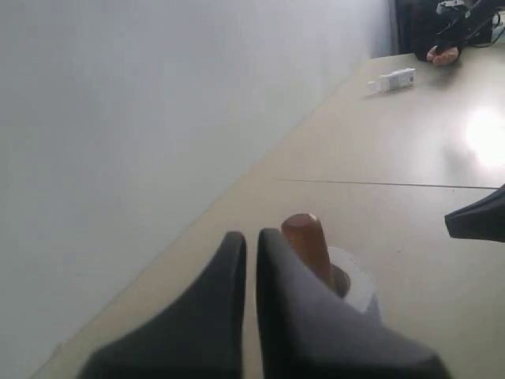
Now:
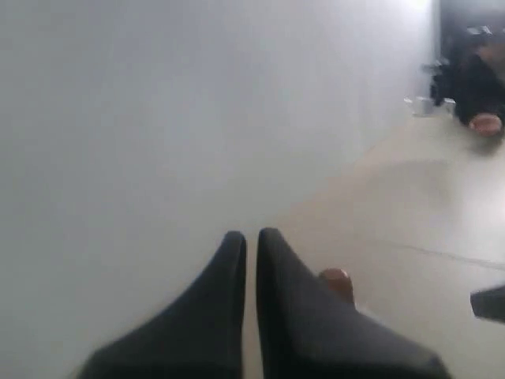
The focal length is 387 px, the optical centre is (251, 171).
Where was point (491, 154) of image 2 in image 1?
[447, 86]
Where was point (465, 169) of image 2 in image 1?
[423, 102]
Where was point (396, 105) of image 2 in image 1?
[352, 45]
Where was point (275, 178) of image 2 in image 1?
[235, 132]
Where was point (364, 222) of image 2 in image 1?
[329, 166]
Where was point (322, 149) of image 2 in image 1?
[281, 97]
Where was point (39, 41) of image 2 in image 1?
out of view
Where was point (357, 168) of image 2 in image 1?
[318, 113]
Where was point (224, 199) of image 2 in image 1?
[182, 158]
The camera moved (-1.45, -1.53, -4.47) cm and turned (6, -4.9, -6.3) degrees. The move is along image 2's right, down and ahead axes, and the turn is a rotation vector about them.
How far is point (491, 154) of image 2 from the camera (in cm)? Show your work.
Match in image 1: (447, 86)
Lens distortion: small
Corrected for the turn = (447, 86) rotated by (-6, 4.9, 6.3) degrees = (494, 149)
Shift in y = 149 - 154 = -5 px, too small to triangulate
Depth by eye ≈ 131.0 cm
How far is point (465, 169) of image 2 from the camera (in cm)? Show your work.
Match in image 1: (423, 102)
Lens distortion: small
Corrected for the turn = (423, 102) rotated by (-6, 4.9, 6.3) degrees = (467, 163)
Shift in y = 163 - 169 = -6 px, too small to triangulate
Depth by eye ≈ 122.2 cm
